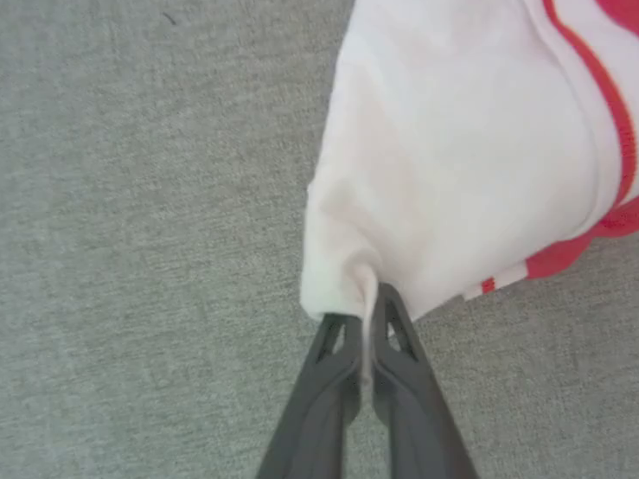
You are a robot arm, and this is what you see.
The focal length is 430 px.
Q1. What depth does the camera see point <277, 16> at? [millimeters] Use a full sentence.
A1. Measured from the camera, point <277, 16> is 125 millimeters away.

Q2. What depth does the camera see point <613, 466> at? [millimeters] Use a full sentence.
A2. Measured from the camera, point <613, 466> is 111 millimeters away.

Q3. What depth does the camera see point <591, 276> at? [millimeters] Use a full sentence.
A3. Measured from the camera, point <591, 276> is 111 millimeters away.

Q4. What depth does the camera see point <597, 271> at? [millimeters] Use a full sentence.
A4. Measured from the camera, point <597, 271> is 111 millimeters away.

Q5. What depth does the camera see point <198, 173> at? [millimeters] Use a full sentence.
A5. Measured from the camera, point <198, 173> is 124 millimeters away.

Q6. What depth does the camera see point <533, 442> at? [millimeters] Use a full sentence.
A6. Measured from the camera, point <533, 442> is 113 millimeters away.

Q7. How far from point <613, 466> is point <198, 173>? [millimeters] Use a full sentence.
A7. Measured in 3D, the distance from point <198, 173> to point <613, 466> is 146 millimeters.

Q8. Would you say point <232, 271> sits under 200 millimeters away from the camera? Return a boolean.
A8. True

